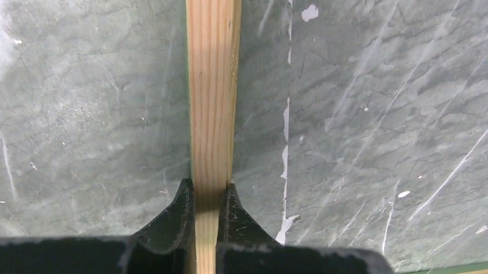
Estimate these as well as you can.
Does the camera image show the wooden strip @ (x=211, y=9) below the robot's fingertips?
No.

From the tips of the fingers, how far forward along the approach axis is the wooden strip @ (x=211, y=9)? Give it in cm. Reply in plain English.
Approx. 2.8 cm.

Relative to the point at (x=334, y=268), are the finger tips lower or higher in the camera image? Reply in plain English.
The finger tips are higher in the camera image.

